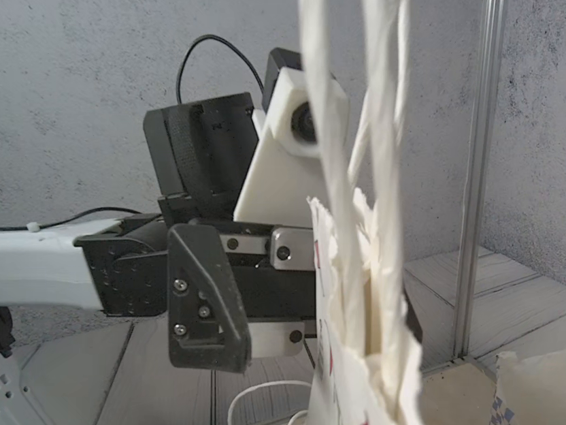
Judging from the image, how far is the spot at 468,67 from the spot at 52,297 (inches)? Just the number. 30
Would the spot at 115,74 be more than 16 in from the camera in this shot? yes
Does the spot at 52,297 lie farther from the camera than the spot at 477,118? no
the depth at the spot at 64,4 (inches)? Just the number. 26
